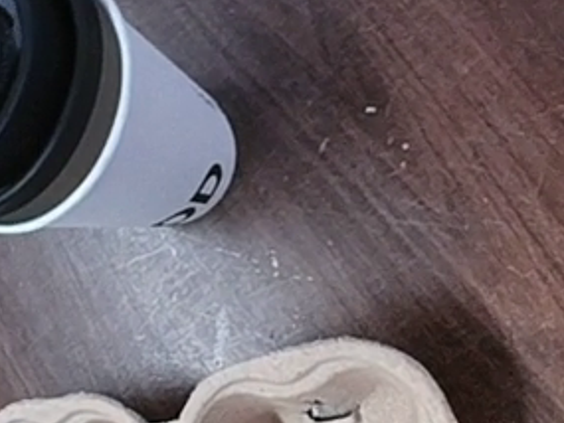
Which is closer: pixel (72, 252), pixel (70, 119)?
Pixel (70, 119).

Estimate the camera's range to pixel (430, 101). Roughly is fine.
27cm.

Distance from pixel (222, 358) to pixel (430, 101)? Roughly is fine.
14cm.

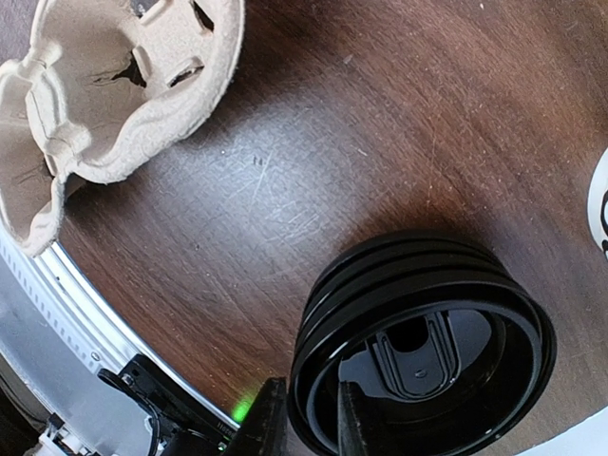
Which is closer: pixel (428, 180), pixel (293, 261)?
Pixel (428, 180).

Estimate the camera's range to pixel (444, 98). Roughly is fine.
11cm.

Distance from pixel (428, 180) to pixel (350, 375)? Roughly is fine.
8cm.

